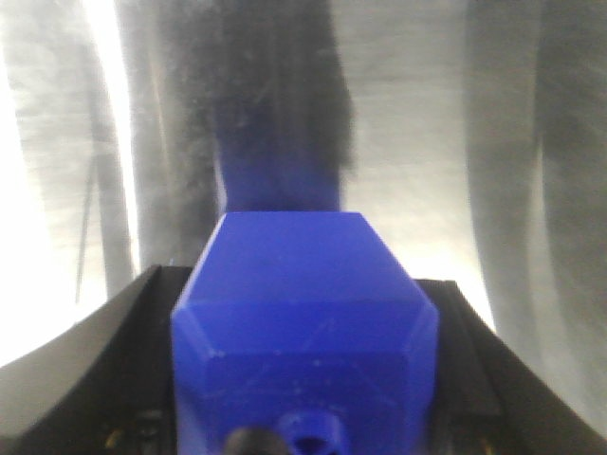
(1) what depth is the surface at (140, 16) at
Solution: Looks like 13.0 cm.
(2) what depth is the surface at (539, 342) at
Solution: Looks like 17.5 cm.
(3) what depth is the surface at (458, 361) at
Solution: Looks like 8.1 cm.
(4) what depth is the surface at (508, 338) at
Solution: Looks like 17.2 cm.
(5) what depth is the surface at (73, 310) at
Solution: Looks like 15.0 cm.
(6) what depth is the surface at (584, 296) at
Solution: Looks like 17.3 cm.
